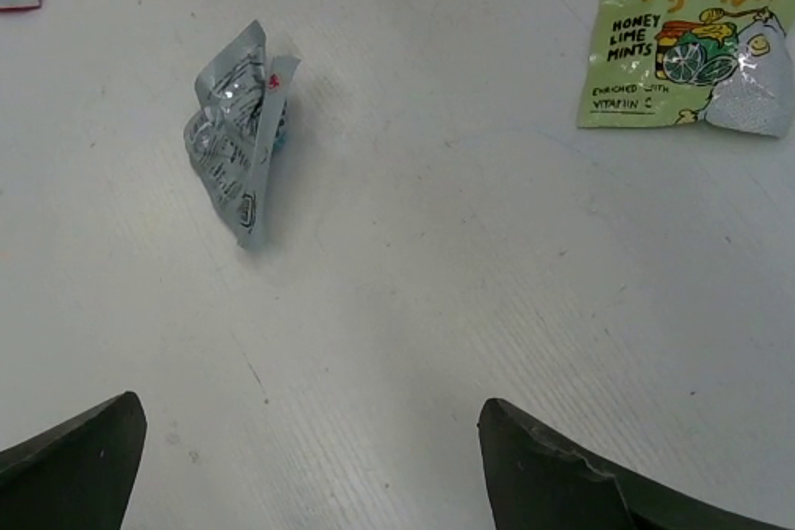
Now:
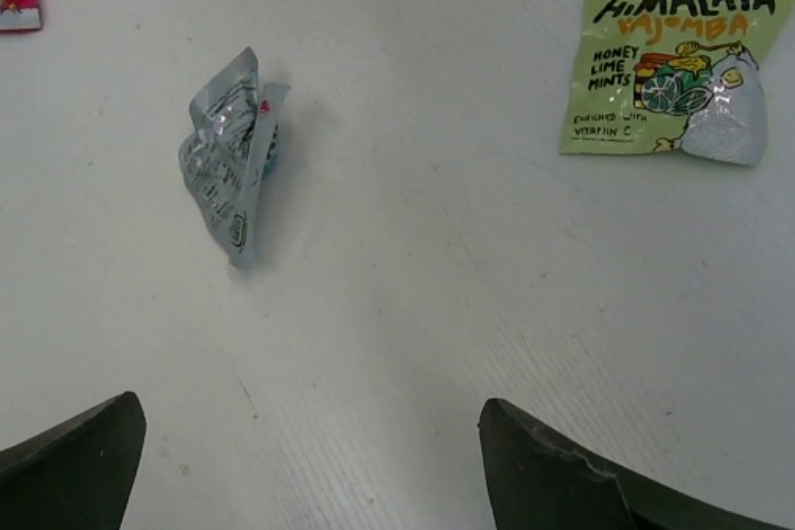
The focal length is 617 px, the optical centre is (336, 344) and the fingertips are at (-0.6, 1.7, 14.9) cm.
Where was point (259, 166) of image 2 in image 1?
[268, 145]
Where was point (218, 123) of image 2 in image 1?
[225, 99]
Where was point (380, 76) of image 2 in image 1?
[391, 49]
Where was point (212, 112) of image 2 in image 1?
[218, 88]
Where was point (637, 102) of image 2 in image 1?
[659, 73]
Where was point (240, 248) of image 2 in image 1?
[249, 229]
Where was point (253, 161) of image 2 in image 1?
[261, 139]
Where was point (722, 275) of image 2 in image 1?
[747, 250]
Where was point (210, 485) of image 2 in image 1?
[222, 472]
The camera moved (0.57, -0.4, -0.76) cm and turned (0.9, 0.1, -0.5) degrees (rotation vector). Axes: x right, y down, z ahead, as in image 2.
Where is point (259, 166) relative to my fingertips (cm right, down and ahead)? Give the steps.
Same point in image 1: (268, 145)
Lens distortion: small, but the point shifts too little to triangulate reliably
Depth by eye: about 29.4 cm
Right of the camera = (x - centre x) * depth / focal length = (259 - 336) * 29.4 / 617 = -3.7 cm
Down from the camera = (y - centre y) * depth / focal length = (166 - 344) * 29.4 / 617 = -8.5 cm
Offset = (right, down, depth) - fingertips = (-3.7, -8.5, 29.4) - (-0.6, 1.7, 14.9) = (-3.1, -10.2, 14.5) cm
Between the fingers? no
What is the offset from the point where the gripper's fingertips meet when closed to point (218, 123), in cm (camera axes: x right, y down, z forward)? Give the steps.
Same point in image 1: (225, 99)
Lens distortion: small
With the camera's turn undone = (225, 99) rotated by (-0.9, -0.1, 0.5) degrees = (227, 109)
Shift in y = 109 - 123 = -14 px
Pixels from centre = 109 - 344 = -235 px
Depth = (focal length * move down - pixels from centre * move ahead) / shift = (617 * (-0.4) - (-235) * (-0.76)) / (-14) = (-246.8 - 178.6) / (-14) = -425.4 / (-14) = 30.4 cm
Right of the camera = (x - centre x) * depth / focal length = (218 - 336) * 30.4 / 617 = -5.8 cm
Down from the camera = (y - centre y) * depth / focal length = (123 - 344) * 30.4 / 617 = -10.9 cm
Offset = (right, down, depth) - fingertips = (-5.8, -10.9, 30.4) - (-0.6, 1.7, 14.9) = (-5.2, -12.6, 15.5) cm
Between the fingers? no
